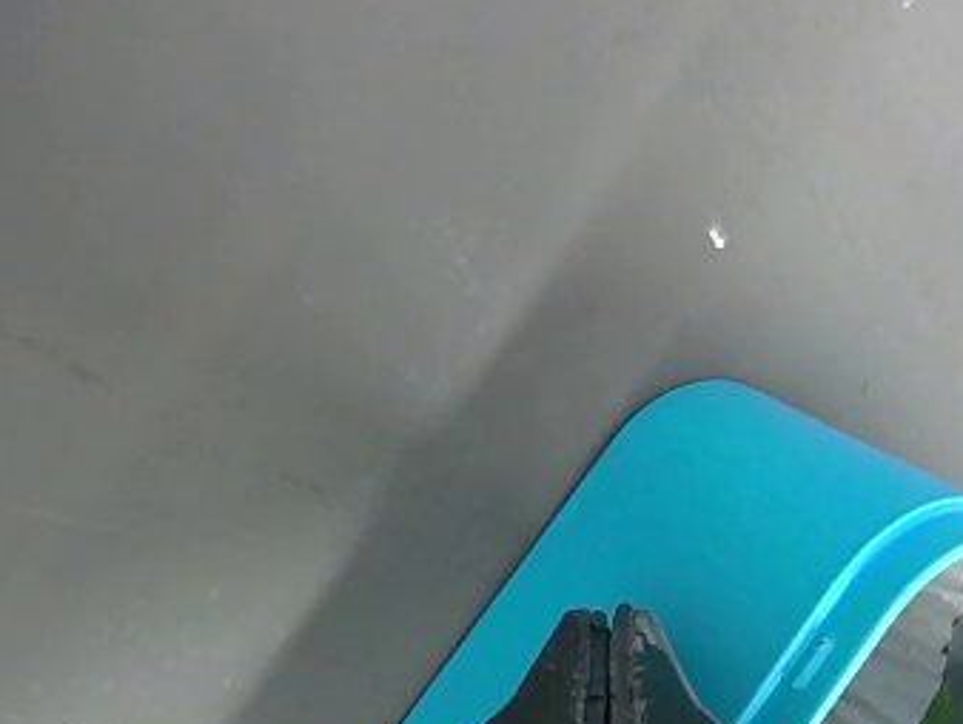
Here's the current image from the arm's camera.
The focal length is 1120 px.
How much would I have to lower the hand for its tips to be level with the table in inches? 1.2 inches
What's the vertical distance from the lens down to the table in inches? 5.4 inches
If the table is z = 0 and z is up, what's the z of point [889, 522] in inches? 2.0 inches
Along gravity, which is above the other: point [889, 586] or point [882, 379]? point [889, 586]
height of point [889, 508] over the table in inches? 1.9 inches
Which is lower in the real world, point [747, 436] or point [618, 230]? point [618, 230]
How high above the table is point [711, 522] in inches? 1.1 inches
